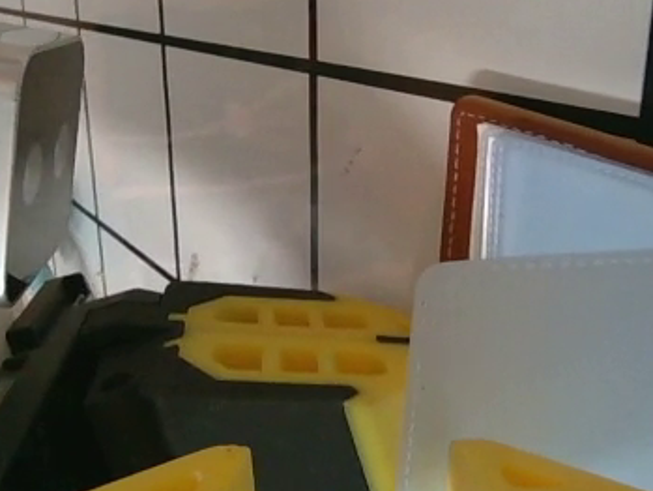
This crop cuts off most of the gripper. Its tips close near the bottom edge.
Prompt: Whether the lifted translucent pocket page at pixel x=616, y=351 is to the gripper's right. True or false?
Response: true

